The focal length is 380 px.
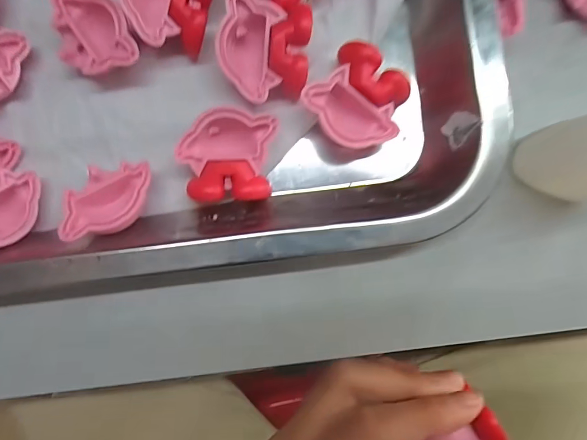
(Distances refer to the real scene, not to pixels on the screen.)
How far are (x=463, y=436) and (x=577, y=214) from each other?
0.099m

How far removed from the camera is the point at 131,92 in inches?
5.85

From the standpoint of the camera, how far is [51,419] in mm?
257

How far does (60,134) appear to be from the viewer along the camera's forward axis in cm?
14.5

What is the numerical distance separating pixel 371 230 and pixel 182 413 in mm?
251

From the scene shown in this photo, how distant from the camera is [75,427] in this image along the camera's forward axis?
0.264m

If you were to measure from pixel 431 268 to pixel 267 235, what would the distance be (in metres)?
0.071

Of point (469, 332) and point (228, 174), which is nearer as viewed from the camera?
point (228, 174)

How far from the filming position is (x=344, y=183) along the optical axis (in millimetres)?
157

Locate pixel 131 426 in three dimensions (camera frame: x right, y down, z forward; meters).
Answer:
(-0.123, 0.158, 0.280)

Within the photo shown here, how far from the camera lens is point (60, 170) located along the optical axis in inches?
5.62

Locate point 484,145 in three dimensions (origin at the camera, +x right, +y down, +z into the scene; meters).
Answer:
(0.068, -0.027, 0.143)

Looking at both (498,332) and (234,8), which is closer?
(234,8)

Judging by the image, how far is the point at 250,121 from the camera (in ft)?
0.452

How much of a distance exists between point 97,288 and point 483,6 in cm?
18.1

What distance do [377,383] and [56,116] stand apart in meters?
0.169

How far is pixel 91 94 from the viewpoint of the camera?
0.482 feet

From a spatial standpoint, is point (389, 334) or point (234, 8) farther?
point (389, 334)

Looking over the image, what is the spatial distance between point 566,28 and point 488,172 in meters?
0.081

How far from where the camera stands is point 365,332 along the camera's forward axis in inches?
6.28

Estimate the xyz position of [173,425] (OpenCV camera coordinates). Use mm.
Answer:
(-95, 162, 294)
